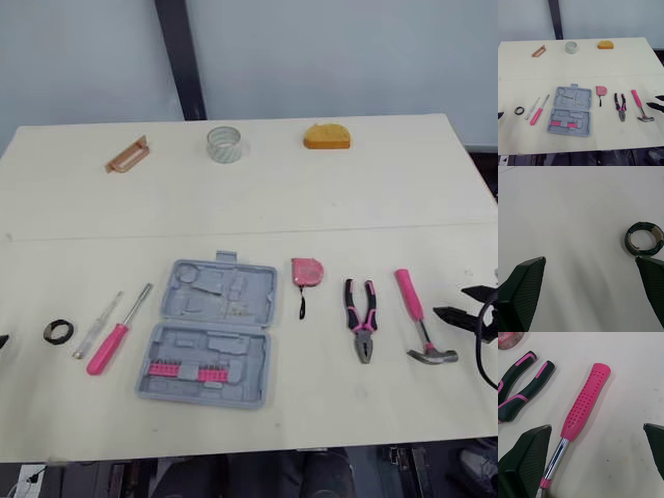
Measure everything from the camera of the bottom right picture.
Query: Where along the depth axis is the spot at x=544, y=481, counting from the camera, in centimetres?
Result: 13.4 centimetres, roughly.
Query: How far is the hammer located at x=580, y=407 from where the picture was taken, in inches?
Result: Its depth is about 5.9 inches.
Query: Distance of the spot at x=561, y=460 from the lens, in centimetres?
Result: It's about 14.5 centimetres away.
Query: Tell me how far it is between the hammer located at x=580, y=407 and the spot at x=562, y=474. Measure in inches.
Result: Roughly 2.8 inches in a straight line.
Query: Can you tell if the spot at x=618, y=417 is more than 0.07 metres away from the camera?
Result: Yes.
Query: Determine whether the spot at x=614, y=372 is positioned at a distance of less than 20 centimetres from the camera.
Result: Yes.
